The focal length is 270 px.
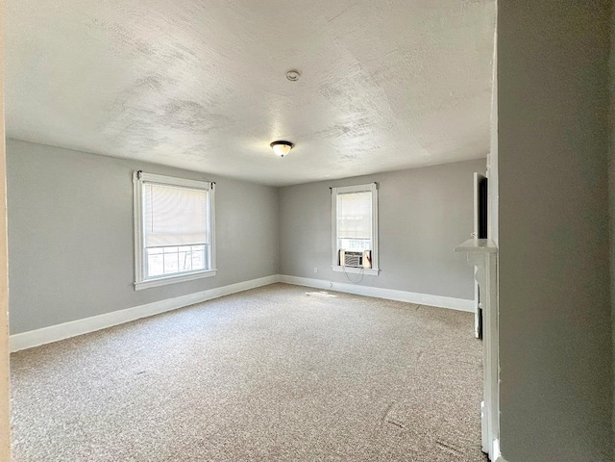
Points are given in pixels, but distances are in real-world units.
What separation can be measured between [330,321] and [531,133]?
3341 mm

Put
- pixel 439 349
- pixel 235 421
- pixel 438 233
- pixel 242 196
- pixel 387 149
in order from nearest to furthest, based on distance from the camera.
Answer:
pixel 235 421 < pixel 439 349 < pixel 387 149 < pixel 438 233 < pixel 242 196

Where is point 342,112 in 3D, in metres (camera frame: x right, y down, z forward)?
(0.31, -1.06, 2.44)

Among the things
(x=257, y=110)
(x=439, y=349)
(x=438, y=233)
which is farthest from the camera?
(x=438, y=233)

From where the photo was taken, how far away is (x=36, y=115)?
98.3 inches

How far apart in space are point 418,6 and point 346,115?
1.22 meters

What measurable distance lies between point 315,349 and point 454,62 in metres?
2.85

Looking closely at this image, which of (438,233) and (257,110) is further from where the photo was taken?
(438,233)

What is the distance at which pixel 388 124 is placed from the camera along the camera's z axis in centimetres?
276

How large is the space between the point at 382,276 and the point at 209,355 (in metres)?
3.42

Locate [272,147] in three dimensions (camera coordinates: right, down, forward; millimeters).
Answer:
(-426, -1008, 3330)

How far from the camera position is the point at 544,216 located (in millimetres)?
1093

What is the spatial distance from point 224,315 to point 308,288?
2257mm

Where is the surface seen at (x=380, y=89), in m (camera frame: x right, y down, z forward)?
(0.54, -1.06, 2.06)

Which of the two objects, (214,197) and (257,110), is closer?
(257,110)

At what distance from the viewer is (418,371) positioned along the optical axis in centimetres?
259

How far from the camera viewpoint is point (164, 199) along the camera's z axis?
4504 mm

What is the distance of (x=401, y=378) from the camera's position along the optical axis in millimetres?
2461

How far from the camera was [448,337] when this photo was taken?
11.0ft

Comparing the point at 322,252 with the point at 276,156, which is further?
the point at 322,252

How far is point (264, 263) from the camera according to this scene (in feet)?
21.0

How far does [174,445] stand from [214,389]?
0.59m

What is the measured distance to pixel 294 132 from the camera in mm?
2908
